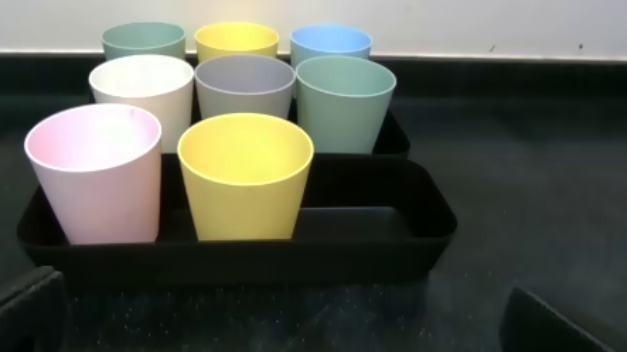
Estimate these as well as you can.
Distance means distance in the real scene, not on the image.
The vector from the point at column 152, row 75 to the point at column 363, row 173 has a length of 7 inches.
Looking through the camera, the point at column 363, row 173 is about 13 inches away.
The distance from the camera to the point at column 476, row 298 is 12 inches.
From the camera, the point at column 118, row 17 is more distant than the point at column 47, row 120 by 7 inches.
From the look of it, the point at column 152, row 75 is 14 inches from the camera.
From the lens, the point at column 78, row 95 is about 18 inches away.
